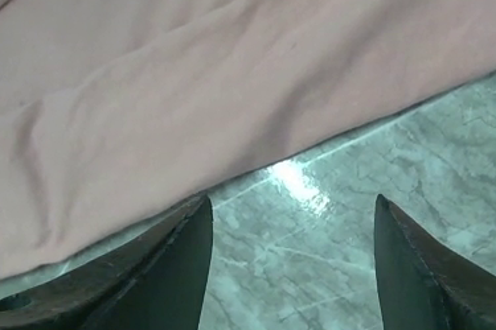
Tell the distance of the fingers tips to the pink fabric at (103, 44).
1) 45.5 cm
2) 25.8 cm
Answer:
2
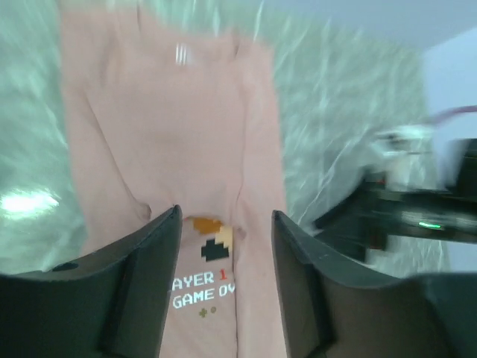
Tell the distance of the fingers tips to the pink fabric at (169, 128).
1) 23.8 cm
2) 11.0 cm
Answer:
1
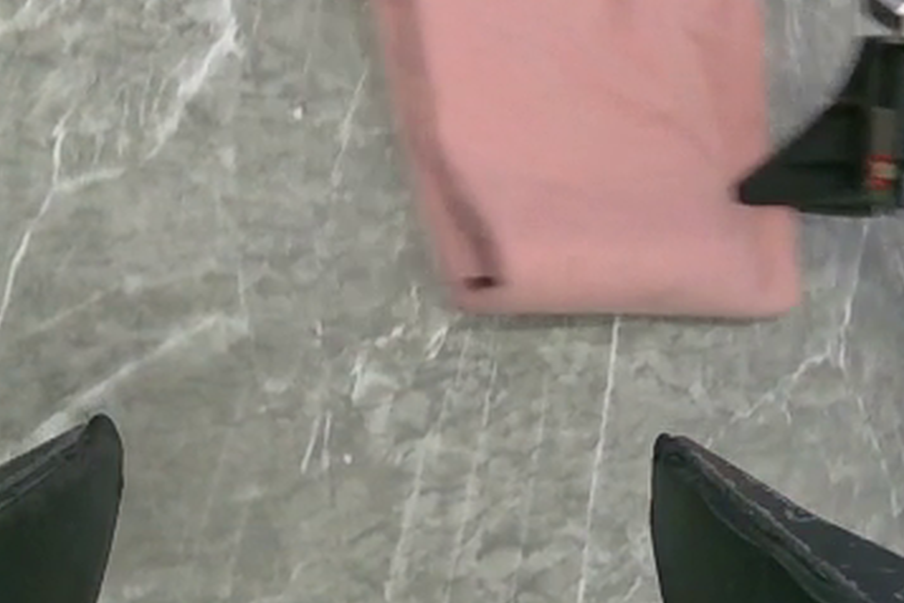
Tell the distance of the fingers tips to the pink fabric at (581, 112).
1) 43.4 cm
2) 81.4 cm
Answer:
1
